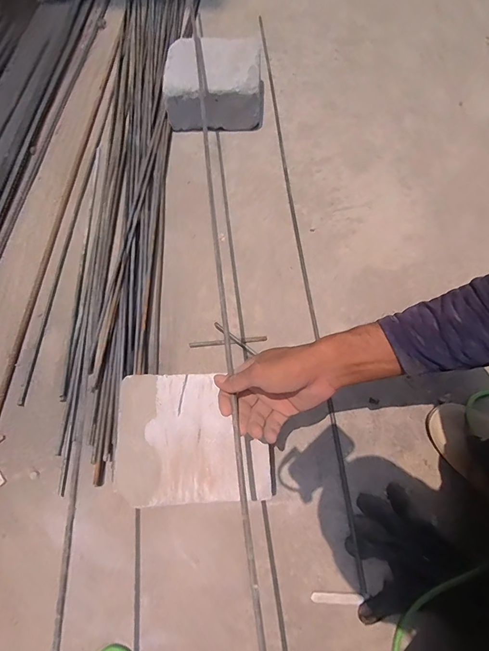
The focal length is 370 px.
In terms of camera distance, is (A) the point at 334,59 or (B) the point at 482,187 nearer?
(B) the point at 482,187

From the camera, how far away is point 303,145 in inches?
31.65

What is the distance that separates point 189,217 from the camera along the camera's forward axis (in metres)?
0.729

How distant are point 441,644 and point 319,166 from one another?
807 millimetres

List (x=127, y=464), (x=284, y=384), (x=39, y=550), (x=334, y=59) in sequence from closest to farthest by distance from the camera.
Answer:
(x=284, y=384), (x=127, y=464), (x=39, y=550), (x=334, y=59)

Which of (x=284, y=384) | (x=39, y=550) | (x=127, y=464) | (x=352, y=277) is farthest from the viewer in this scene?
(x=352, y=277)

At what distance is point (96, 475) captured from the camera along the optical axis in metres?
0.553

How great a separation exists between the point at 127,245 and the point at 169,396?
340 mm

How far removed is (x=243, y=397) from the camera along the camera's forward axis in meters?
0.430

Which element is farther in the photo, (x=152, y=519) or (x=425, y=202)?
(x=425, y=202)

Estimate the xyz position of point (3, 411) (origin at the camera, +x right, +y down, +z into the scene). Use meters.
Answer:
(-0.397, 0.143, 0.607)

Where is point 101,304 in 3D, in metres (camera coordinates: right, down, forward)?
(-0.255, -0.037, 0.657)

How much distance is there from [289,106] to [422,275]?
511mm

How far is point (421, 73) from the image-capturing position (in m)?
0.874

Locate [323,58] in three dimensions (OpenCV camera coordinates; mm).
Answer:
(197, -668, 921)

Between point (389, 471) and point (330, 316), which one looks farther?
point (330, 316)

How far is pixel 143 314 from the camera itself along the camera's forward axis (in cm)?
64.2

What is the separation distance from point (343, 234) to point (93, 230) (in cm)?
48.9

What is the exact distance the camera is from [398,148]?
0.781 m

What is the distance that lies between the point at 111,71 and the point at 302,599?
1182 millimetres

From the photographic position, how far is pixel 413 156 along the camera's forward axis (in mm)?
776

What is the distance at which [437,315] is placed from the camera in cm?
34.6

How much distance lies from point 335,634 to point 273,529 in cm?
14.2
